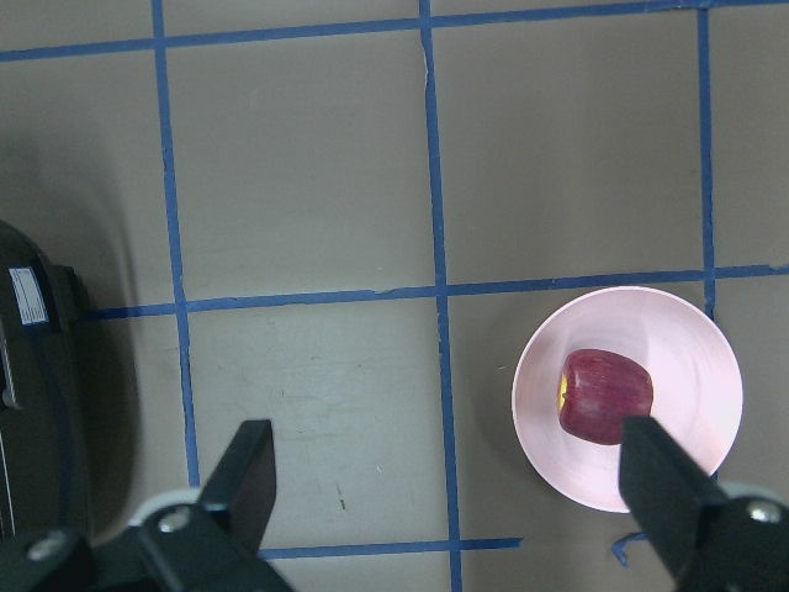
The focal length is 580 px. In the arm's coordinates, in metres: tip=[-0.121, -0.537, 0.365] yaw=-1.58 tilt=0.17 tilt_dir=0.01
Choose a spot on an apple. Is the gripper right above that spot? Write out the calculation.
Apple: pixel (604, 395)
Spot straight below the gripper: (428, 323)
Offset right in the image ≈ 0.135 m
Offset up in the image ≈ -0.051 m
Image right, in the arm's axes = (cos(yaw), sin(yaw)) = (cos(-1.58), sin(-1.58)) = (-0.009, -1.000)
Image up, in the arm's axes = (-sin(yaw), cos(yaw)) = (1.000, -0.009)
Move = offset right · image right + offset up · image up = 0.135 · (-0.009, -1.000) + (-0.051) · (1.000, -0.009) = (-0.052, -0.135) m
Goal = tip + move = (-0.121, -0.537) + (-0.052, -0.135) = (-0.173, -0.672) m
Length of the move = √((-0.052)² + (-0.135)²) = 0.145 m
Lined up (within 0.02 m)? 0.145 ≥ 0.02, so no
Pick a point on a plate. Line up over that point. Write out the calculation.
Plate: pixel (690, 347)
Spot straight below the gripper: (428, 323)
Offset right in the image ≈ 0.232 m
Offset up in the image ≈ -0.023 m
Image right, in the arm's axes = (cos(yaw), sin(yaw)) = (cos(-1.58), sin(-1.58)) = (-0.009, -1.000)
Image up, in the arm's axes = (-sin(yaw), cos(yaw)) = (1.000, -0.009)
Move = offset right · image right + offset up · image up = 0.232 · (-0.009, -1.000) + (-0.023) · (1.000, -0.009) = (-0.025, -0.232) m
Goal = tip + move = (-0.121, -0.537) + (-0.025, -0.232) = (-0.146, -0.769) m
Length of the move = √((-0.025)² + (-0.232)²) = 0.233 m
Lined up before the move (within 0.02 m)? 0.233 ≥ 0.02, so no
